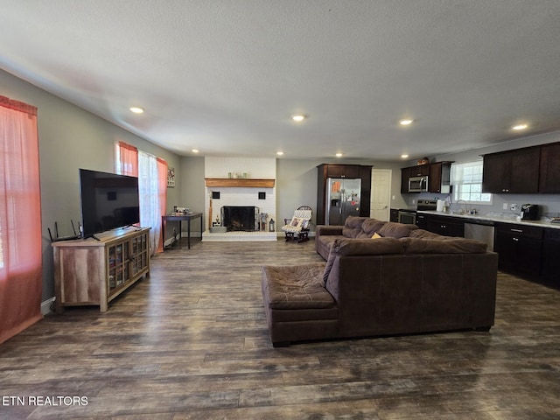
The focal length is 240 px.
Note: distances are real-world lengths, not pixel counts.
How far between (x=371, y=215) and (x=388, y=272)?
19.6ft

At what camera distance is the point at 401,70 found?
1984 mm

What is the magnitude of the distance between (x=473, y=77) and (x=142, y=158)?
4.95 meters

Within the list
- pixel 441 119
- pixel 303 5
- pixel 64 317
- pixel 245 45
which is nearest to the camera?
pixel 303 5

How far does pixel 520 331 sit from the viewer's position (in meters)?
2.32

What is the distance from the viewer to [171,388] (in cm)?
161

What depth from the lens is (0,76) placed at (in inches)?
82.4

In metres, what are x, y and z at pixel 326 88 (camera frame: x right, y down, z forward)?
(0.47, -1.21, 2.37)

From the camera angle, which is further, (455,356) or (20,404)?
(455,356)

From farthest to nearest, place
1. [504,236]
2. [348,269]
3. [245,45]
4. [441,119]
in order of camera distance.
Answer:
[504,236], [441,119], [348,269], [245,45]

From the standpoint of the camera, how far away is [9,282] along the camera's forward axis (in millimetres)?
2121

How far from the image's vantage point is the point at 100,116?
3383 mm

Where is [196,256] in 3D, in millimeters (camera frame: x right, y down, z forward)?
(-1727, 967, 4914)

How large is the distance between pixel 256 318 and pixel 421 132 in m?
3.87

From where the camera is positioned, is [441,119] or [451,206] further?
[451,206]

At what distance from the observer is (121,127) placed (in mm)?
3912

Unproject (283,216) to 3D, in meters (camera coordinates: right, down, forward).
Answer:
(0.10, 0.21, 7.47)

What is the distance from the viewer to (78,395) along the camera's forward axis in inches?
61.0

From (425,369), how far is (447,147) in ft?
16.5

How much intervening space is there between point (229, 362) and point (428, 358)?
160cm

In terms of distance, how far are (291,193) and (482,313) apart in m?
5.59

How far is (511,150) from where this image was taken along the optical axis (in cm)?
439

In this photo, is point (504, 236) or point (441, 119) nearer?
point (441, 119)
